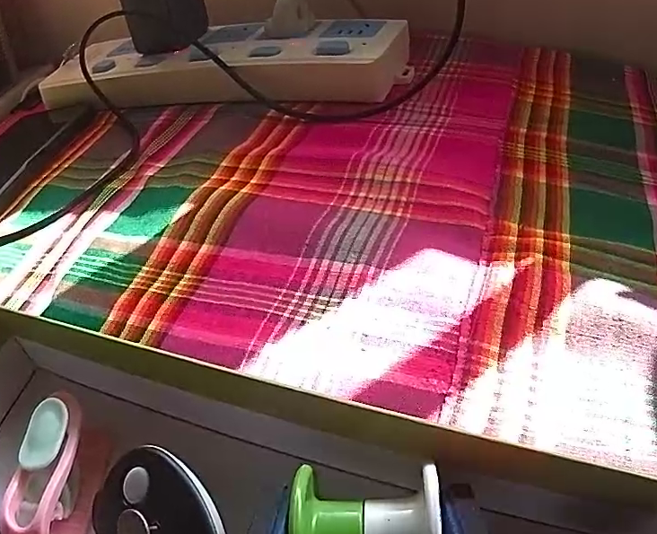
How far does the camera sit from the spot at (x=442, y=13)? (in millimetres) Leave out the unit.
357
Would the spot at (x=463, y=509) be more than 60 millimeters from the camera in this shot?
yes
Compute the depth of the pink-and-green plaid cloth located at (x=366, y=191) in camera coordinates. (in millimetres) Leave out the unit.
234
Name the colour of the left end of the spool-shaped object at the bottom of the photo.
green
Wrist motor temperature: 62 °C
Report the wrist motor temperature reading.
The wrist motor temperature is 62 °C.
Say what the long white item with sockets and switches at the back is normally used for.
powering several electrical devices
The pink-and-green plaid cloth located at (x=366, y=191) and the spot at (x=442, y=13): distance? (in millimetres) Leave out the unit.
204
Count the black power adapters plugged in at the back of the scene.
There is one black power adapter.
